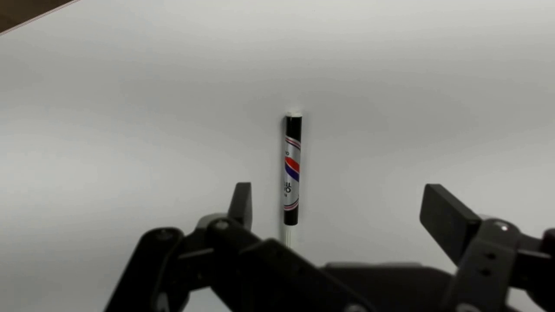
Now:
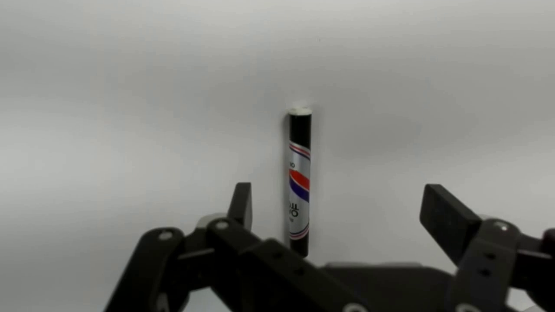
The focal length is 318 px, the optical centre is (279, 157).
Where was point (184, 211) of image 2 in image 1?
[204, 187]
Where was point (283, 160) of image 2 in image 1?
[280, 150]
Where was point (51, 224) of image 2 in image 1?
[103, 195]
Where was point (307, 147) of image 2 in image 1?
[298, 141]
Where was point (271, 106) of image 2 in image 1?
[273, 110]
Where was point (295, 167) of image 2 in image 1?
[290, 155]
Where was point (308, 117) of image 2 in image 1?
[300, 118]
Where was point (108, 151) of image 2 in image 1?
[152, 140]
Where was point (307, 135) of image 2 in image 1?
[299, 133]
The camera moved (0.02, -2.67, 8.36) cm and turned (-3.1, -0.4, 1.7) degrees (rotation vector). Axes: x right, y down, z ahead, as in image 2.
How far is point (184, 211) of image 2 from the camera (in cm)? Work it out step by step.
Same point in image 1: (204, 187)
Lens distortion: small
With the camera's turn undone = (204, 187) rotated by (3.1, 0.4, -1.7) degrees = (207, 172)
Shift in y = 172 - 211 = -39 px
Pixels from centre = 172 - 157 = 15 px
Depth = (focal length * move down - pixels from centre * move ahead) / shift = (318 * (-2.67) - 15 * 8.36) / (-39) = (-849.06 - 125.4) / (-39) = -974.46 / (-39) = 25.0 cm
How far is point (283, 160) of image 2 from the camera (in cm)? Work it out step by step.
Same point in image 1: (280, 150)
Lens distortion: small
With the camera's turn undone = (280, 150) rotated by (3.1, 0.4, -1.7) degrees = (282, 133)
Shift in y = 133 - 160 = -27 px
Pixels from centre = 133 - 157 = -24 px
Depth = (focal length * move down - pixels from centre * move ahead) / shift = (318 * (-2.67) - (-24) * 8.36) / (-27) = (-849.06 - (-200.64)) / (-27) = -648.42 / (-27) = 24.0 cm
